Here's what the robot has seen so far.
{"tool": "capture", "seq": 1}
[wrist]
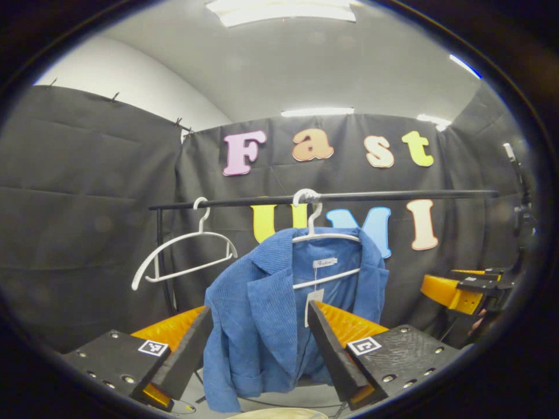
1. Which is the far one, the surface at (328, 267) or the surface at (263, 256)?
the surface at (328, 267)
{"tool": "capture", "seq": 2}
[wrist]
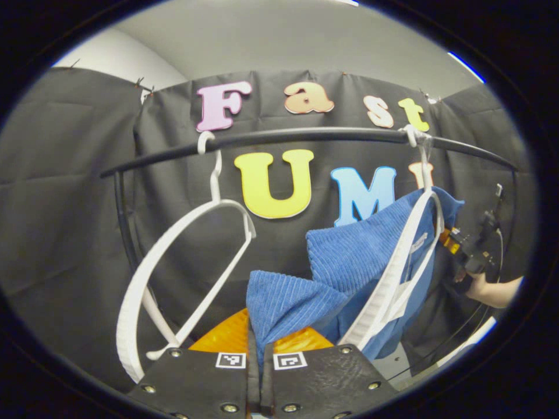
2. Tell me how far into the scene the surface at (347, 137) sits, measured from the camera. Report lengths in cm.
18.7 cm
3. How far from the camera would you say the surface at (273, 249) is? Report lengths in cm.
75.9 cm
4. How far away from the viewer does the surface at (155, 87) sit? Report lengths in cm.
80.5 cm
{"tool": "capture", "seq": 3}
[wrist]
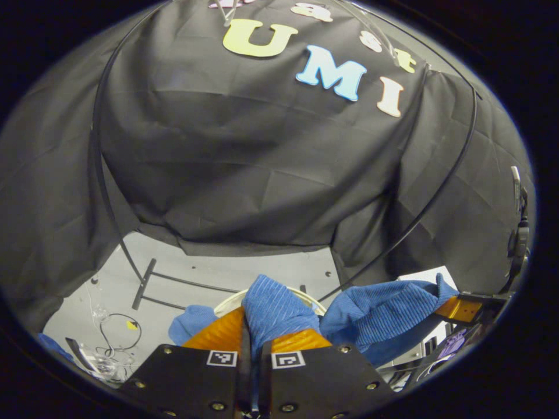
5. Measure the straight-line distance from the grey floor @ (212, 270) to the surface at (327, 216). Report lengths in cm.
80.9 cm
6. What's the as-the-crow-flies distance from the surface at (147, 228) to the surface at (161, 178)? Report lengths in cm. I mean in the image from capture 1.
39.2 cm
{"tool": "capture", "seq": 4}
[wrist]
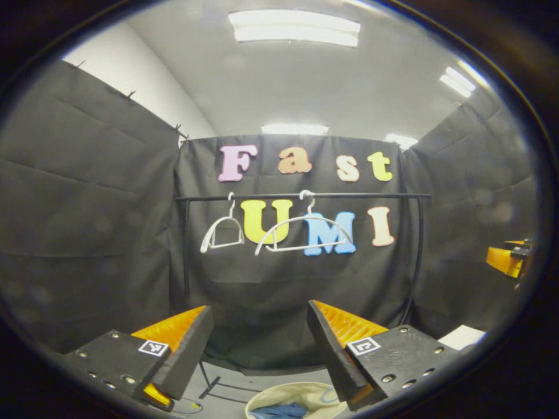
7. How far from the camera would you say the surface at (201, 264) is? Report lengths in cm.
108.2 cm
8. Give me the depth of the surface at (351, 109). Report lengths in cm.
233.8 cm
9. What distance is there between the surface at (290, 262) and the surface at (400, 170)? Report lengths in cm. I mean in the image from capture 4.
104.1 cm
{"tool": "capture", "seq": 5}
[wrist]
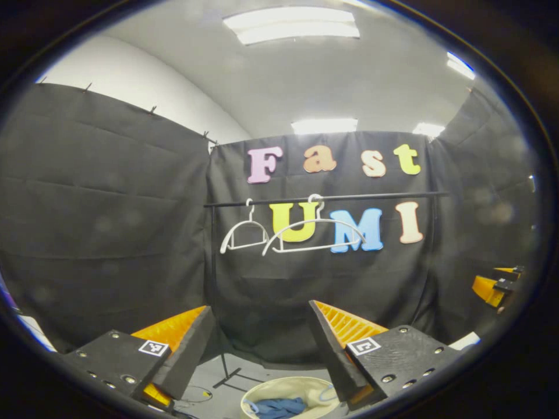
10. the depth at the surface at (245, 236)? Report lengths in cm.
130.6 cm
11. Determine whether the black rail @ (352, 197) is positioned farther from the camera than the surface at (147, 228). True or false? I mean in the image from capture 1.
false
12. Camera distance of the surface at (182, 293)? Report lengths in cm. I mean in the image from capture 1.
94.9 cm
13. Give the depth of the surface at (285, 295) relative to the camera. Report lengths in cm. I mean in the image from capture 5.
114.3 cm
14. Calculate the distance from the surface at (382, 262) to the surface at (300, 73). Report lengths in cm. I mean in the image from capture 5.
251.2 cm
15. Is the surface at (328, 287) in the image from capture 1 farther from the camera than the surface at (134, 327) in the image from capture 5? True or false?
false
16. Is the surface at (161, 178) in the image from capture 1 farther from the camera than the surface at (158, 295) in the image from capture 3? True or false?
true
